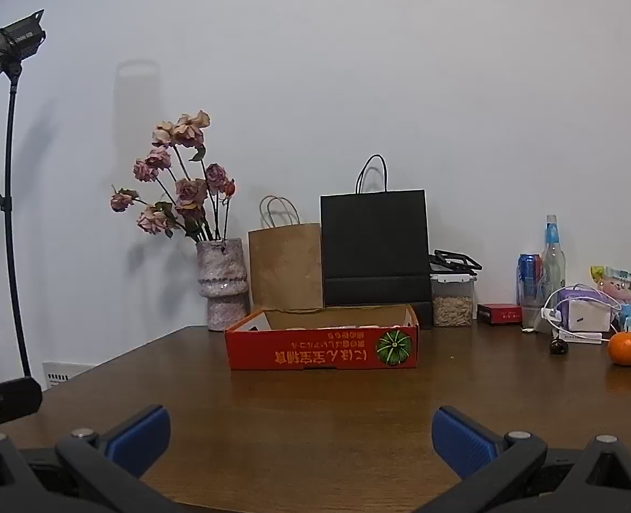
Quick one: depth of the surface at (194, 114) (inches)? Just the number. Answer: 45.5
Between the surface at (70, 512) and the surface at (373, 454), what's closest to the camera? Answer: surface at (70, 512)
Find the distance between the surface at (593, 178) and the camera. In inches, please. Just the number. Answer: 36.0
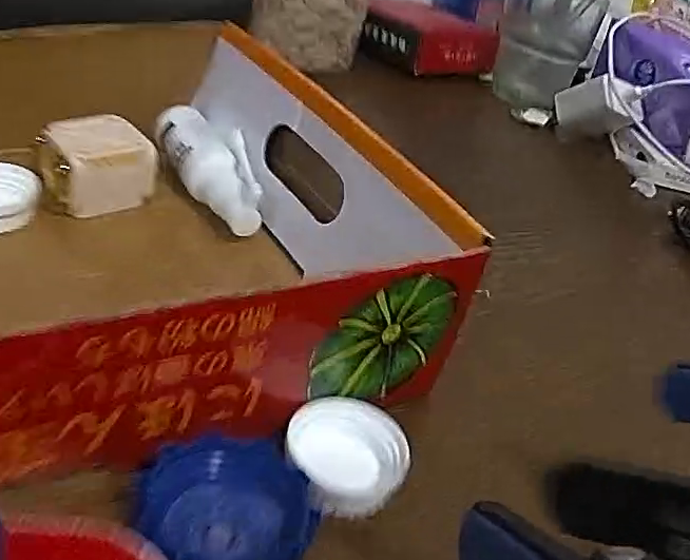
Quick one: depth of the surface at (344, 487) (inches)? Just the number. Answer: 9.4
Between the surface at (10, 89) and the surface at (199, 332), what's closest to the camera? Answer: surface at (199, 332)
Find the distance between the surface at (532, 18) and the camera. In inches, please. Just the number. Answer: 24.7
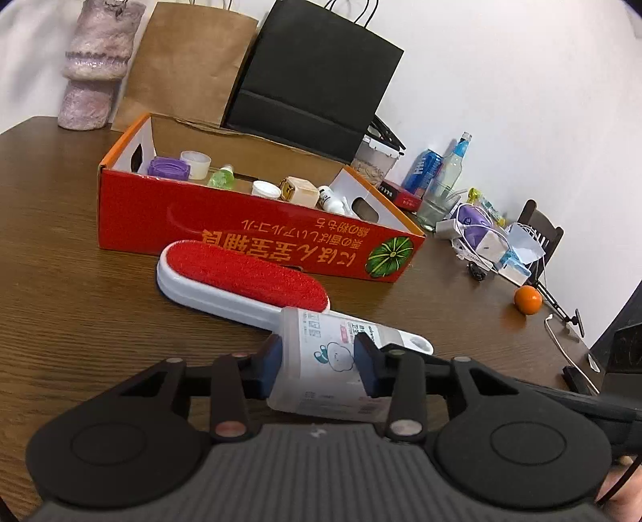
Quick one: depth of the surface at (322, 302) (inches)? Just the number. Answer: 8.9
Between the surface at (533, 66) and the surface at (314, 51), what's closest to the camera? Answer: surface at (314, 51)
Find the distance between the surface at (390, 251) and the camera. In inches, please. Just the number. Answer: 12.6
